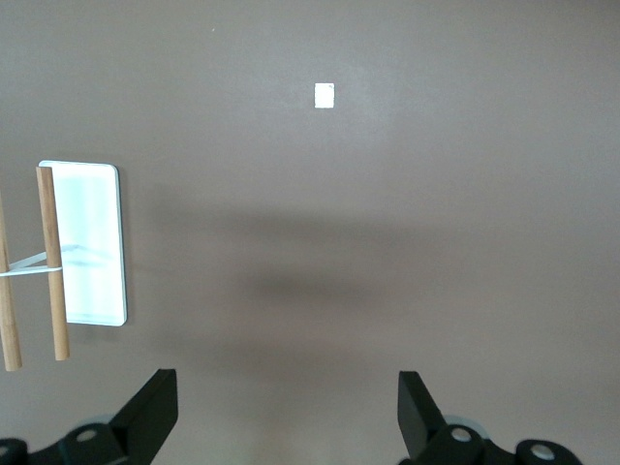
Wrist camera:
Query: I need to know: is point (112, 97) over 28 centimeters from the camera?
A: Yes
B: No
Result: A: Yes
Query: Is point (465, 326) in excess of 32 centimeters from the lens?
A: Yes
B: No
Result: A: Yes
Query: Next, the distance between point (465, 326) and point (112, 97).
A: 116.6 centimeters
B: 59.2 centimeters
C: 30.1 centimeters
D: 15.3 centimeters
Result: B: 59.2 centimeters
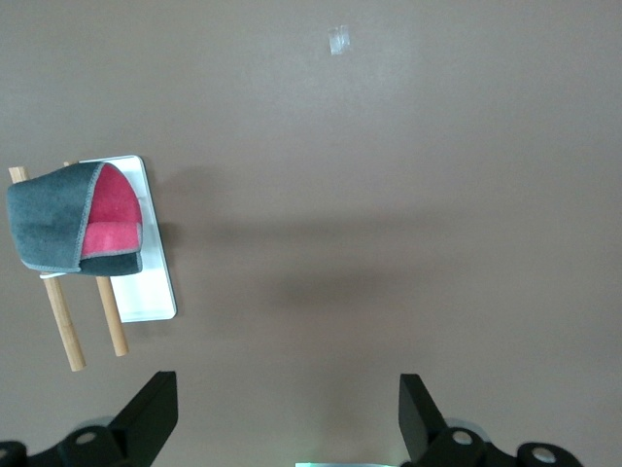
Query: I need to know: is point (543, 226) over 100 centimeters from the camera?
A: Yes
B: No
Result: B: No
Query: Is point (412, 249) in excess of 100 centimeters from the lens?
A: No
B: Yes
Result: A: No
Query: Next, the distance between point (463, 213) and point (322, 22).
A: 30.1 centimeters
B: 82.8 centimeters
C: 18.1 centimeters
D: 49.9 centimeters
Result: A: 30.1 centimeters
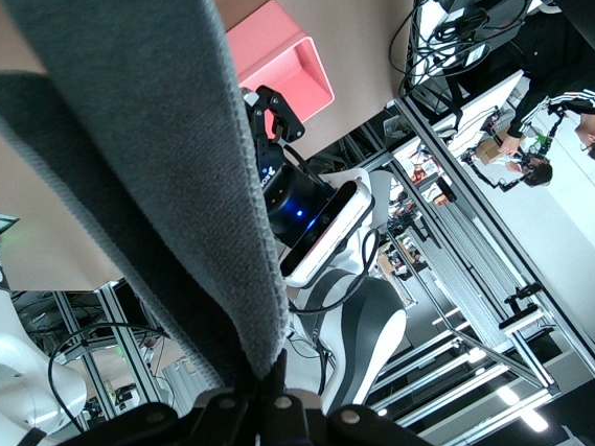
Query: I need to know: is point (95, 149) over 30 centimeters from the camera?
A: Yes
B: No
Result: B: No
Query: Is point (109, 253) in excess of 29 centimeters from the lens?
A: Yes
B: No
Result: B: No
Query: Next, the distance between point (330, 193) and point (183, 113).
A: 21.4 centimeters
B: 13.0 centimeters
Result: A: 21.4 centimeters
